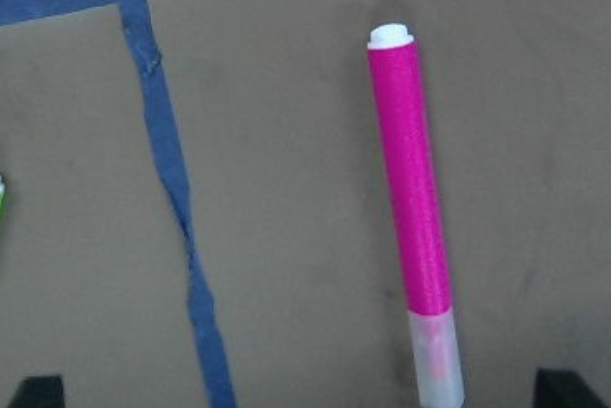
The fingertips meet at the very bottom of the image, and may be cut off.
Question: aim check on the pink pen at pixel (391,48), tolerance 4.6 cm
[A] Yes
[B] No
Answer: B

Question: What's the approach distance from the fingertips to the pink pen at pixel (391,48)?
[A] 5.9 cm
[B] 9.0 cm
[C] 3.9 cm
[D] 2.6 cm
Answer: B

